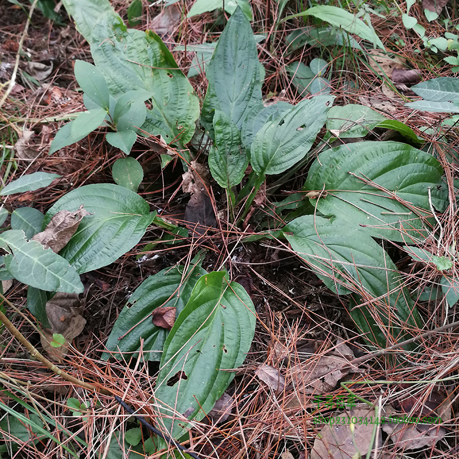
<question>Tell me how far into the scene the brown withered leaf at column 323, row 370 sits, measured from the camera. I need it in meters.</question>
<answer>That's 0.461 m.</answer>
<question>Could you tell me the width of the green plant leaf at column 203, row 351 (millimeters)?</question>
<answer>About 70 mm, judging by the image.</answer>
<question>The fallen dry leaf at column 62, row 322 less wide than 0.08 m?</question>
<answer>Yes.</answer>
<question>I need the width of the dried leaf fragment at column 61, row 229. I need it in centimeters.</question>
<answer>It's about 2.6 cm across.</answer>
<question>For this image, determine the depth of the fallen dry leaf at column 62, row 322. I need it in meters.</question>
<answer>It's roughly 0.489 m from the lens.</answer>
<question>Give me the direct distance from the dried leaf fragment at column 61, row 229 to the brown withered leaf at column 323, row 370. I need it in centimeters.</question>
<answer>I'd say 27.9 cm.</answer>
